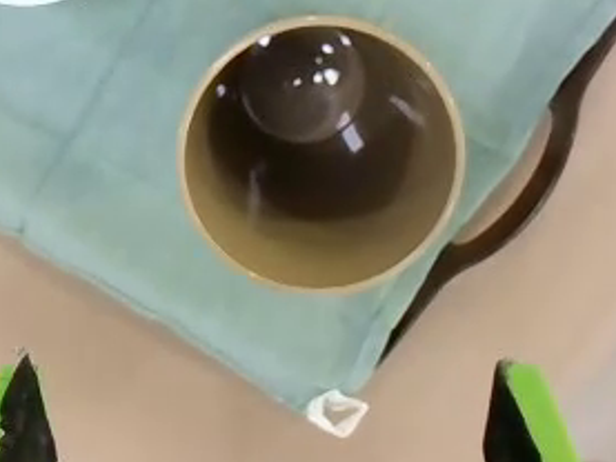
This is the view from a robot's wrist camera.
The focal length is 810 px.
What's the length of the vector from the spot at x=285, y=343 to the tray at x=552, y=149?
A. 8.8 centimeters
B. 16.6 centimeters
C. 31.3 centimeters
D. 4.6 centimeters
B.
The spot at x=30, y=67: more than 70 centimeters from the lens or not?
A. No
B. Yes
A.
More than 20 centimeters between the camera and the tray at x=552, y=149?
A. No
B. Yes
B.
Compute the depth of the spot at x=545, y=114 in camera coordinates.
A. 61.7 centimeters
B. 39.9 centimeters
B.
